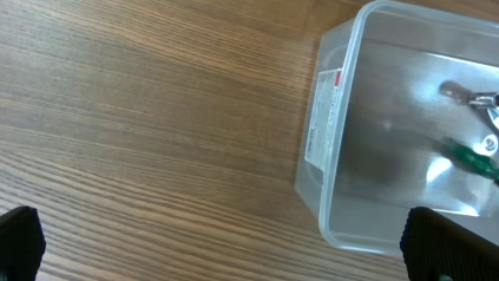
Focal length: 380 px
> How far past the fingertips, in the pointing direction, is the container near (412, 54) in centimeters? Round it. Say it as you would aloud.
twenty-nine centimetres
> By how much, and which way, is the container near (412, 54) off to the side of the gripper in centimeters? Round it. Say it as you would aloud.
right: nineteen centimetres
